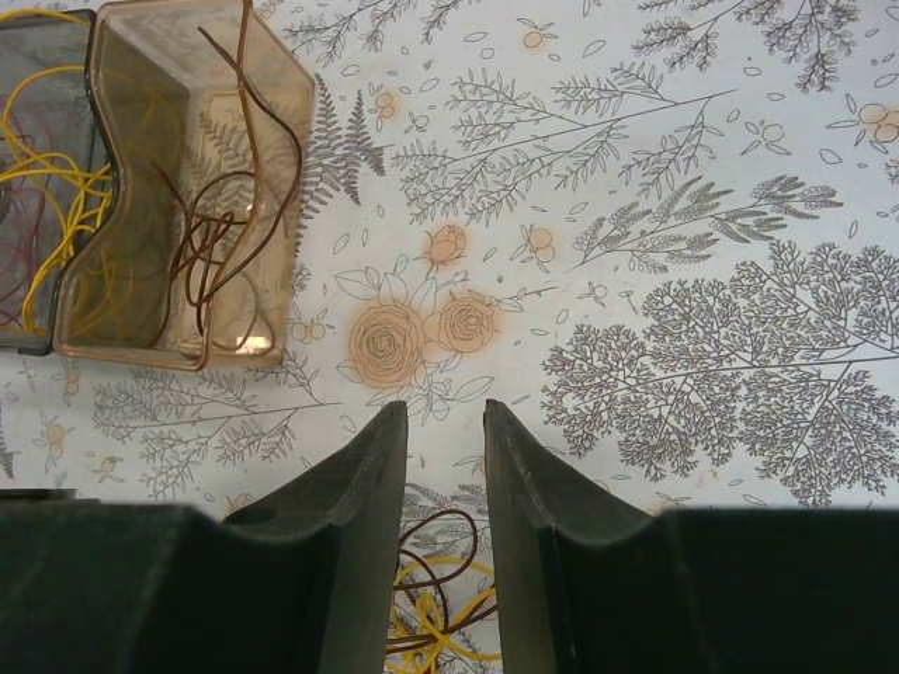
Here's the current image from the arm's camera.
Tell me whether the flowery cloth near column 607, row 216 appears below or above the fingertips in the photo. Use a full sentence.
The flowery cloth near column 607, row 216 appears above the fingertips in the photo.
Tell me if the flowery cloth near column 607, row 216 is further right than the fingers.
yep
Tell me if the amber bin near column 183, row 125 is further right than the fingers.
nope
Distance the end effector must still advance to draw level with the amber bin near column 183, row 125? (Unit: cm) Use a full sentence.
The forward distance from the fingertips along the gripper's pointing direction to the amber bin near column 183, row 125 is 20.6 centimeters.
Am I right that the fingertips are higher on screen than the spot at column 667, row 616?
Yep.
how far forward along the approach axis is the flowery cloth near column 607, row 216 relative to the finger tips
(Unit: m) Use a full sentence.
Looking down the gripper's axis, the fingertips are behind the flowery cloth near column 607, row 216 by 0.121 meters.
